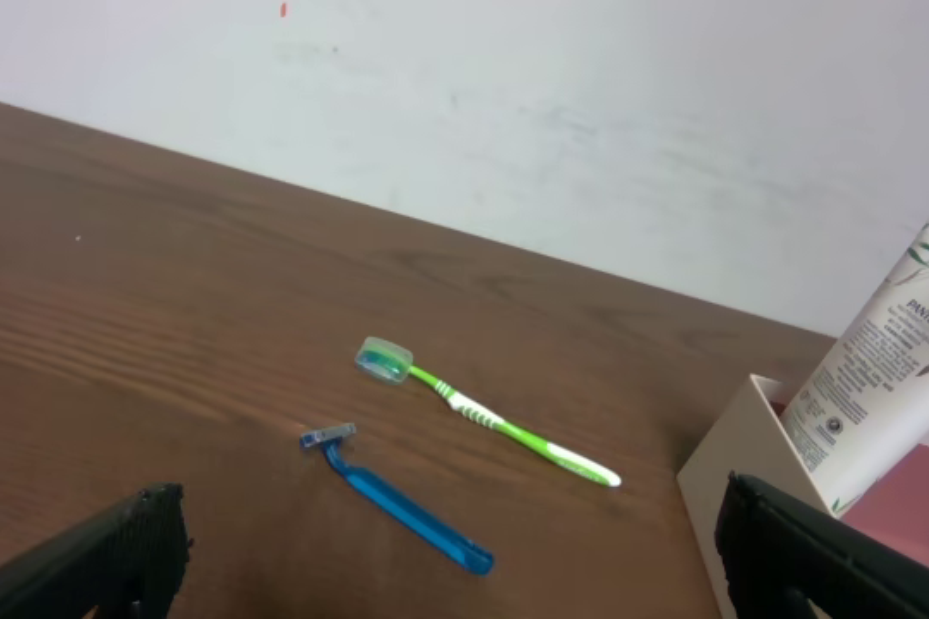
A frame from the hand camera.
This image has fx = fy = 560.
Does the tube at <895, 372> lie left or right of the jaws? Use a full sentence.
The tube at <895, 372> is positioned to the gripper's right.
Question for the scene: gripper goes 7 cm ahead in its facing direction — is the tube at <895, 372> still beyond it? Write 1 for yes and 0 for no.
1
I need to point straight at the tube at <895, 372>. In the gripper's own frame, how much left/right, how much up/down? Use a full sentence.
The in-plane displacement from the gripper axis to the tube at <895, 372> amounts to 19.7 cm to the right and 5.6 cm down.
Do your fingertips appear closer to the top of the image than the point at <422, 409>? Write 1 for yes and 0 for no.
0.
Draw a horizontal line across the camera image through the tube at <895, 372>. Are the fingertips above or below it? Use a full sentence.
In the camera image, the fingertips are below the tube at <895, 372>.
